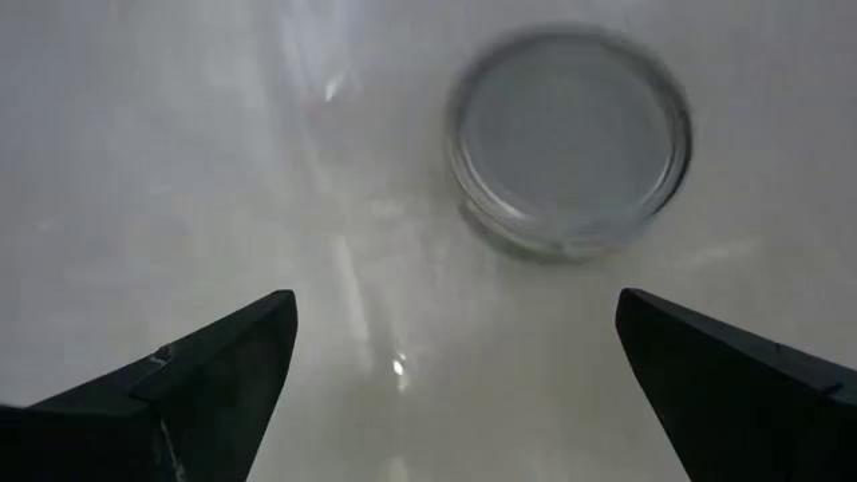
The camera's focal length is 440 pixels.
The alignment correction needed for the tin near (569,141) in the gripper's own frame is 41 mm right and 34 mm up.
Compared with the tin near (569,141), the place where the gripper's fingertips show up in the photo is lower.
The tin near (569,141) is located 85 mm from the end effector's fingertips.
